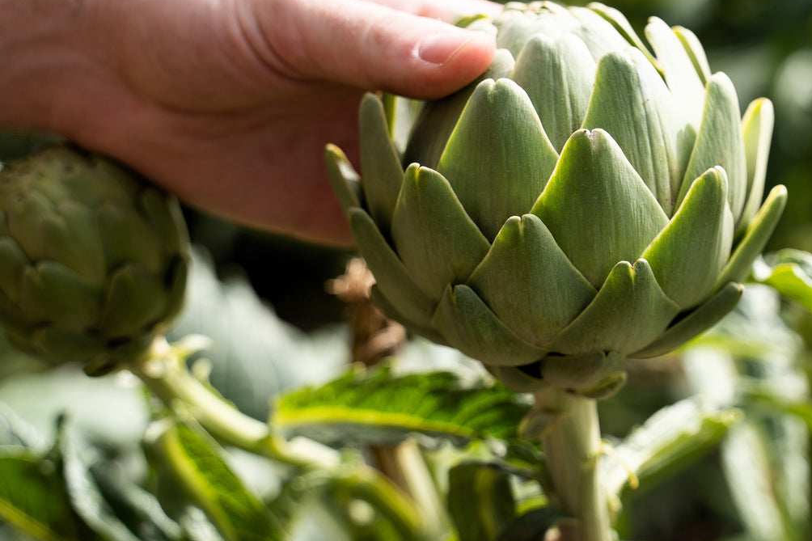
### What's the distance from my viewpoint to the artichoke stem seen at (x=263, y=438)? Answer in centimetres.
51.1 centimetres

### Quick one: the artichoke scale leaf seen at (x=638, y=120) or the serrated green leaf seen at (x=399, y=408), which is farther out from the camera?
the serrated green leaf

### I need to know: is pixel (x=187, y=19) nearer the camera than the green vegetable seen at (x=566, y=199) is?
no

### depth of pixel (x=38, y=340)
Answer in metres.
0.469 metres

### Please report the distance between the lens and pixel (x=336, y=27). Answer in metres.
0.459 metres

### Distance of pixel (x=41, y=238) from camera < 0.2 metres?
no

